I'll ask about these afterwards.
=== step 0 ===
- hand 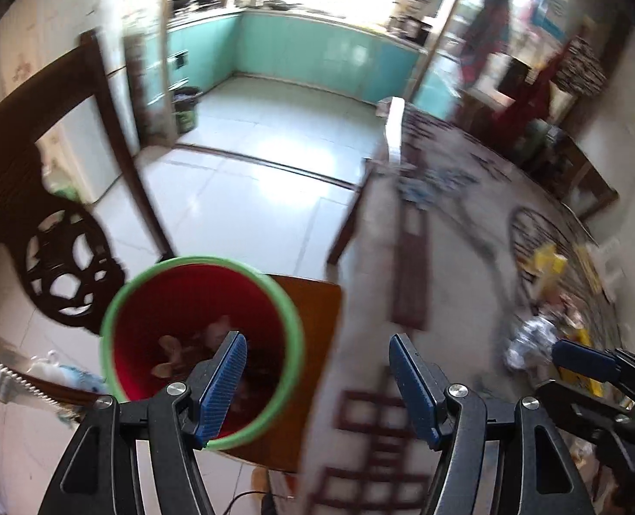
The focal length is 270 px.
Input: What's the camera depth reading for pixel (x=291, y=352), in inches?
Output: 10.6 inches.
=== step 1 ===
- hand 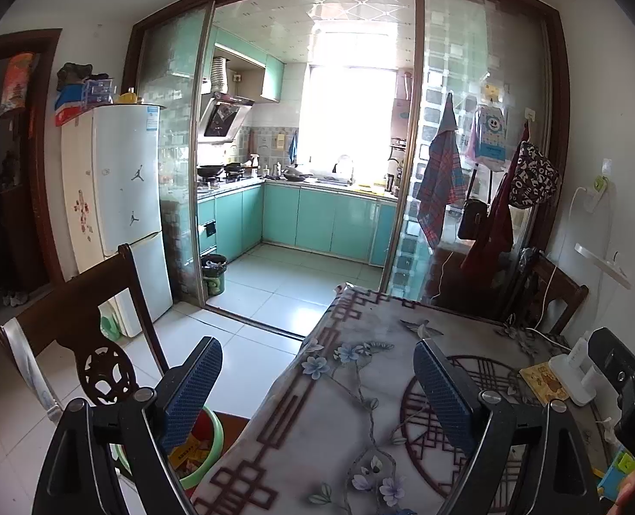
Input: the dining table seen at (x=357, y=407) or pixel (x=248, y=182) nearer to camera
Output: The dining table seen at (x=357, y=407).
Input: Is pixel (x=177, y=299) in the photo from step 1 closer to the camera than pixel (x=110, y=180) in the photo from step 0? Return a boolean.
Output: False
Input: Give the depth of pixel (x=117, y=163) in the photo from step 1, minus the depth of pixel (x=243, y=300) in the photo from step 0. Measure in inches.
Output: 28.3 inches.
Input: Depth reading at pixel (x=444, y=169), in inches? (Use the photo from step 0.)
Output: 16.9 inches.
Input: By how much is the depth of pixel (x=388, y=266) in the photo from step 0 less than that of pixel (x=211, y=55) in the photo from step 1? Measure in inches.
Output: 52.9 inches.
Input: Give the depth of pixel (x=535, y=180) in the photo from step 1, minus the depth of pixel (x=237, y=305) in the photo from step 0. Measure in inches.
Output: 14.9 inches.
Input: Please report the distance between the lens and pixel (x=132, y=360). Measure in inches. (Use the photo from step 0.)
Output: 10.8 inches.
